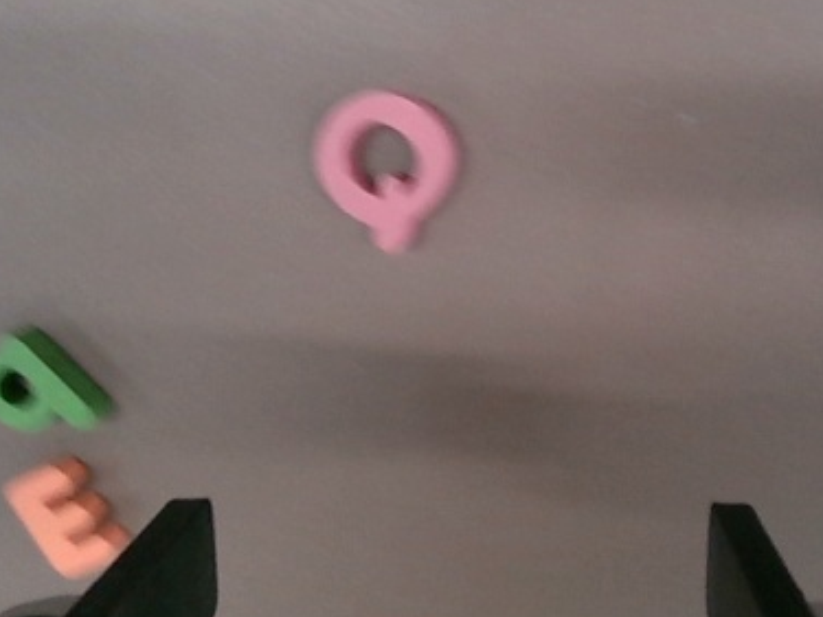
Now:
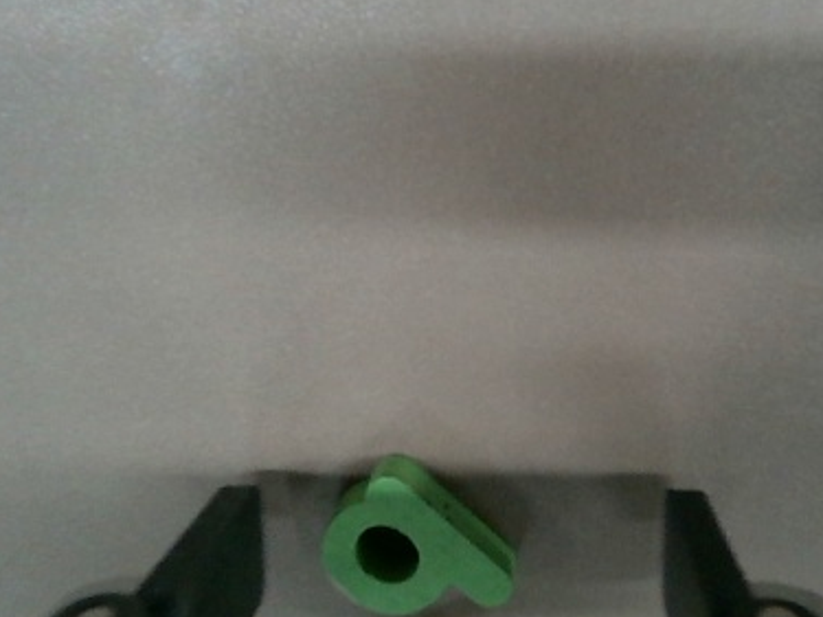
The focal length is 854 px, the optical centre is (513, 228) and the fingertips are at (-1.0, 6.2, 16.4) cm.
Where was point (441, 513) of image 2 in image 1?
[43, 362]
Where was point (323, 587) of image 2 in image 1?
out of view
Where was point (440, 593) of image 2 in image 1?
[51, 419]
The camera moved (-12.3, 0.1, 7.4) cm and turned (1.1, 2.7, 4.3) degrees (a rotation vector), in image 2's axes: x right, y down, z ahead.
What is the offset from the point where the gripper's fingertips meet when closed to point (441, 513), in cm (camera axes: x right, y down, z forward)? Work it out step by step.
Match in image 1: (43, 362)
Lens distortion: small
Without the rotation = (43, 362) rotated by (-1.1, -2.7, -4.3) degrees = (0, 420)
Disparity in x = 0 - 441 = -441 px
Pixels from centre = 0 - 513 = -513 px
Depth = (focal length × move right - pixels from centre × move ahead) / disparity = (854 × (-12.3) - (-513) × 7.4) / (-441) = (-10504.2 - (-3796.2)) / (-441) = -6708 / (-441) = 15.2 cm
Right of the camera = (x - centre x) × depth / focal length = (441 - 513) × 15.2 / 854 = -1.3 cm
Down from the camera = (y - centre y) × depth / focal length = (513 - 228) × 15.2 / 854 = 5.1 cm
From the fingertips = (right, down, depth) - fingertips = (-1.3, 5.1, 15.2) - (-1.0, 6.2, 16.4) = (-0.3, -1.1, -1.2) cm
Between the fingers? maybe
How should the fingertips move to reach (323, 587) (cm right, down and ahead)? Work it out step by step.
Match in image 1: out of view, so can't triangulate
Depth ≈ 16.1 cm
Right of the camera = (x - centre x) × depth / focal length = (323 - 513) × 16.1 / 854 = -3.6 cm
Down from the camera = (y - centre y) × depth / focal length = (587 - 228) × 16.1 / 854 = 6.8 cm
From the fingertips = (right, down, depth) - fingertips = (-3.6, 6.8, 16.1) - (-1.0, 6.2, 16.4) = (-2.6, 0.6, -0.3) cm
Between the fingers? maybe
